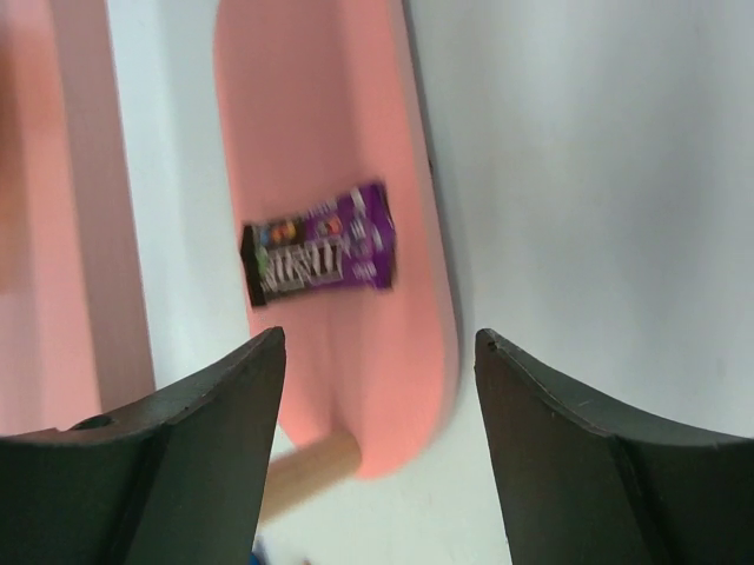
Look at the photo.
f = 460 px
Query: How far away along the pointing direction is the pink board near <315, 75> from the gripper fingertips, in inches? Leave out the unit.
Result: 8.1
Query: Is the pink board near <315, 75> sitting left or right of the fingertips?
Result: left
